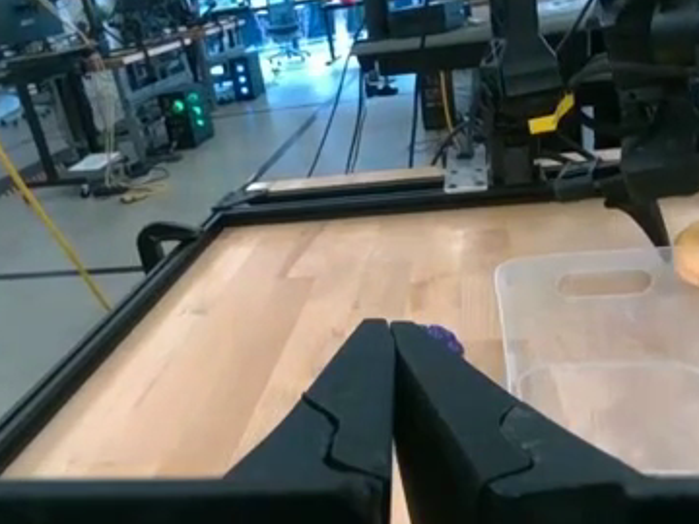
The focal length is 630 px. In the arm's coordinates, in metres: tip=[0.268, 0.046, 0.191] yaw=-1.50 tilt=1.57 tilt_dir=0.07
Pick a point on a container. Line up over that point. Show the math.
Container: at (674, 367)
Spot straight below the gripper: below the image
Error right in the image ≈ 0.178 m
Error up in the image ≈ 0.255 m
Image right, in the arm's axes = (cos(yaw), sin(yaw)) = (cos(-1.50), sin(-1.50)) = (0.071, -0.997)
Image up, in the arm's axes = (-sin(yaw), cos(yaw)) = (0.997, 0.071)
Move = error right × image right + error up × image up = 0.178 × (0.071, -0.997) + 0.255 × (0.997, 0.071) = (0.267, -0.159) m
Target = tip + move = (0.268, 0.046) + (0.267, -0.159) = (0.535, -0.113) m
Distance to move = √(0.267² + (-0.159)²) = 0.311 m
Lined up to begin with (within 0.02 m)? 0.311 ≥ 0.02, so no
